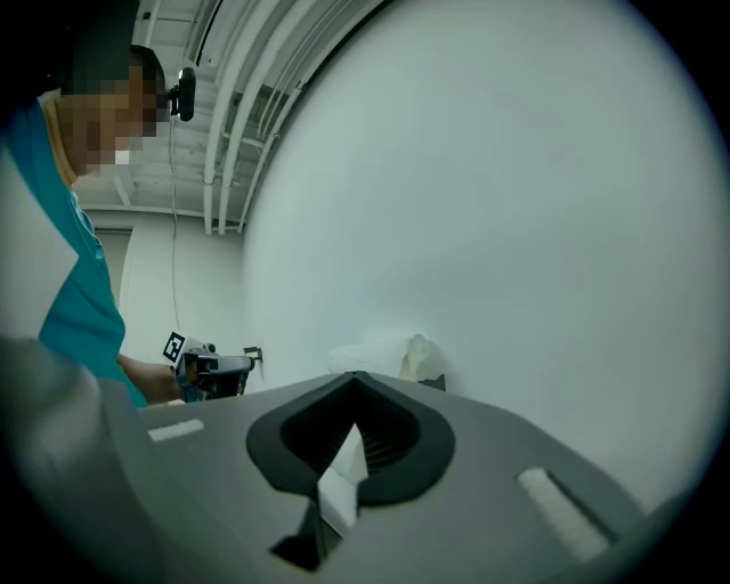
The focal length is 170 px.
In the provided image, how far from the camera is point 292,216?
593mm

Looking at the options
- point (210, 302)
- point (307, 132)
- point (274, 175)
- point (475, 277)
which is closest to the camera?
point (475, 277)

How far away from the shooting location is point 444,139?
0.193 metres

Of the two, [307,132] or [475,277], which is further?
[307,132]

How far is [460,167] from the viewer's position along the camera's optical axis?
0.182 meters

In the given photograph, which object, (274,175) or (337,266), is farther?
(274,175)

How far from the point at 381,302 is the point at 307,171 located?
21.86 inches

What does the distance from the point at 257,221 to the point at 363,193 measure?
1312 millimetres

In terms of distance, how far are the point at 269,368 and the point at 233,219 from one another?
196.3 centimetres

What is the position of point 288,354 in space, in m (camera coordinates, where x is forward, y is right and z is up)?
(0.601, -0.288, -0.249)

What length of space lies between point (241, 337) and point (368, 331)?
6.880 ft

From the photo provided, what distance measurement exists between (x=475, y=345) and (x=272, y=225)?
980 millimetres

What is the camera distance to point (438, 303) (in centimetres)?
20.9

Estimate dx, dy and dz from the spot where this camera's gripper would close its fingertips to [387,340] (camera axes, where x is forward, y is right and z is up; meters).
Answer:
(0.161, 0.044, -0.030)

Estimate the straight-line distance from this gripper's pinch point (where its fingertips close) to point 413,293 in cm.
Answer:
15.8

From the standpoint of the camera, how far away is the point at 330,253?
1.284 ft

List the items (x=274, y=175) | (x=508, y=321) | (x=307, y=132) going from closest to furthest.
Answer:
1. (x=508, y=321)
2. (x=307, y=132)
3. (x=274, y=175)

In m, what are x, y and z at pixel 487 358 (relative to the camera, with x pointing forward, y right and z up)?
(0.162, 0.139, -0.079)

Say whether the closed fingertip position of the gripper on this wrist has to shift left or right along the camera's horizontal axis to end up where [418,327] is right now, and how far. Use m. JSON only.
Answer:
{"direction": "right", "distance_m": 0.082}

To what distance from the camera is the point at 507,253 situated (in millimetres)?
151

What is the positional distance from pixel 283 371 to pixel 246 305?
3.755ft

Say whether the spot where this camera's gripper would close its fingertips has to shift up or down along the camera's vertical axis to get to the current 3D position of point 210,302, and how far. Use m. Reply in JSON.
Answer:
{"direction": "down", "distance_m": 0.114}

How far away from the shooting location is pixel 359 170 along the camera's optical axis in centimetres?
32.5

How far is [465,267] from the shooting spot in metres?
0.185

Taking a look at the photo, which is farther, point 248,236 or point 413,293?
point 248,236

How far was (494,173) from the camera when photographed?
6.01 inches

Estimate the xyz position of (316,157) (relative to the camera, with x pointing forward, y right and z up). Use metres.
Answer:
(0.484, -0.158, 0.434)
